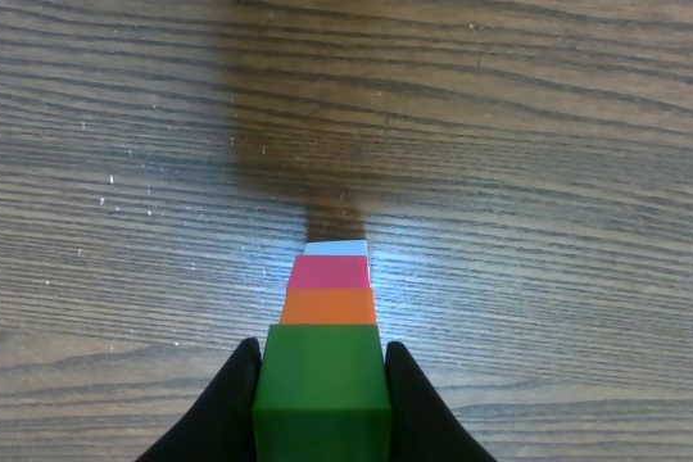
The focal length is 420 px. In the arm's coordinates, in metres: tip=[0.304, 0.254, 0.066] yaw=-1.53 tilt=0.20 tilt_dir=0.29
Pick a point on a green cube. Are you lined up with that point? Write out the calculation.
Green cube: at (320, 374)
Where the gripper would land: (329, 364)
Gap right in the image ≈ -0.001 m
Gap up in the image ≈ 0.008 m, ignoring height (the point only appears below the landing spot because of the viewpoint)
Image right, in the arm's axes = (cos(yaw), sin(yaw)) = (cos(-1.53), sin(-1.53)) = (0.041, -0.999)
Image up, in the arm's axes = (-sin(yaw), cos(yaw)) = (0.999, 0.041)
Move = gap right × image right + gap up × image up = -0.001 × (0.041, -0.999) + 0.008 × (0.999, 0.041) = (0.008, 0.001) m
Target = tip + move = (0.304, 0.254) + (0.008, 0.001) = (0.312, 0.255) m
Length of the move = √(0.008² + 0.001²) = 0.008 m
Lined up (within 0.02 m)? 0.008 < 0.02, so yes
